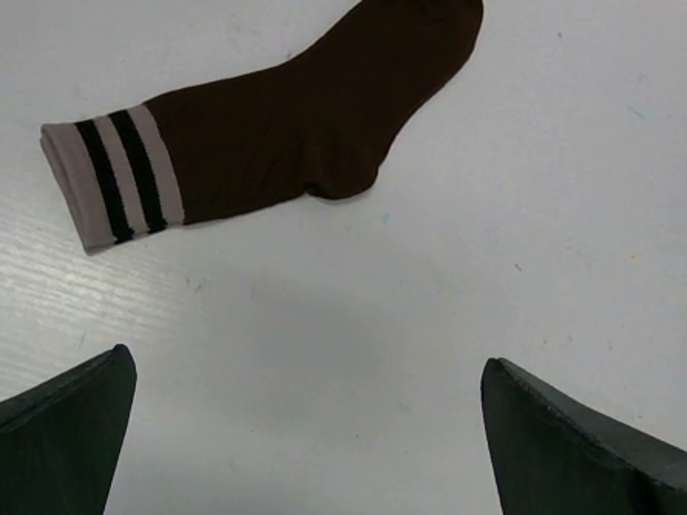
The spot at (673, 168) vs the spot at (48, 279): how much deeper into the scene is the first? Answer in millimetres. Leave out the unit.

180

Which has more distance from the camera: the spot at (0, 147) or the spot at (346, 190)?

spot at (346, 190)

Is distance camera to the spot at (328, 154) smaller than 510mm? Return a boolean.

True

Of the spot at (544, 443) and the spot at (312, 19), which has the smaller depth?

spot at (544, 443)

